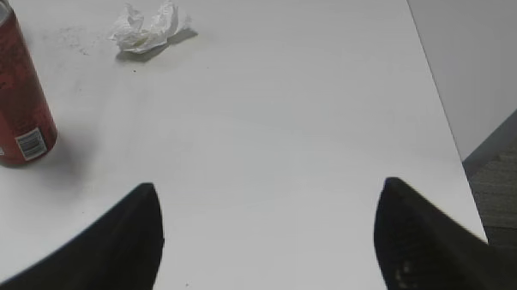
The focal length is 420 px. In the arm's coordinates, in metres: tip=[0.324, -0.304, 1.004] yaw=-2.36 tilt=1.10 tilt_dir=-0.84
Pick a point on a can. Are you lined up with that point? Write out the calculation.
Can: pixel (21, 96)
Where the gripper would land, going straight down: below the picture
Offset right in the picture: about -0.167 m
Offset up in the picture: about 0.160 m
Picture right, in the arm's axes = (cos(yaw), sin(yaw)) = (cos(-2.36), sin(-2.36)) = (-0.710, -0.704)
Picture up, in the arm's axes = (-sin(yaw), cos(yaw)) = (0.704, -0.710)
Move = offset right * picture right + offset up * picture up = -0.167 * (-0.710, -0.704) + 0.160 * (0.704, -0.710) = (0.231, 0.004) m
Target = tip + move = (0.324, -0.304) + (0.231, 0.004) = (0.555, -0.300) m
Length of the move = sqrt(0.231^2 + 0.004^2) = 0.231 m
Lined up (within 0.02 m)? 0.231 >= 0.02, so no
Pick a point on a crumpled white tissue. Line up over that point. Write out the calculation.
Crumpled white tissue: pixel (153, 27)
Where the gripper would land, going straight down: below the picture
Offset right in the picture: about -0.104 m
Offset up in the picture: about 0.318 m
Picture right, in the arm's axes = (cos(yaw), sin(yaw)) = (cos(-2.36), sin(-2.36)) = (-0.710, -0.704)
Picture up, in the arm's axes = (-sin(yaw), cos(yaw)) = (0.704, -0.710)
Move = offset right * picture right + offset up * picture up = -0.104 * (-0.710, -0.704) + 0.318 * (0.704, -0.710) = (0.298, -0.153) m
Target = tip + move = (0.324, -0.304) + (0.298, -0.153) = (0.622, -0.457) m
Length of the move = sqrt(0.298^2 + (-0.153)^2) = 0.335 m
Lined up already (within 0.02 m)? 0.335 >= 0.02, so no
